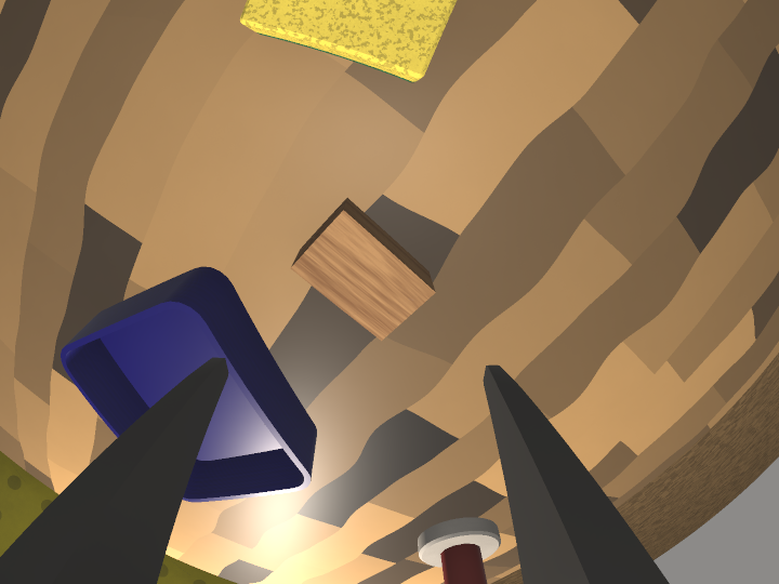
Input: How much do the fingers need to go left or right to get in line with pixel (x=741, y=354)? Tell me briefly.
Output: Maybe 36.4 centimeters to the right.
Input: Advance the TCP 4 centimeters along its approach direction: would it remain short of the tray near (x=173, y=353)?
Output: yes
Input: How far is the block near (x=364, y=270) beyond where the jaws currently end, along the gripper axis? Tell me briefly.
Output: 8.3 centimeters from the fingertips.
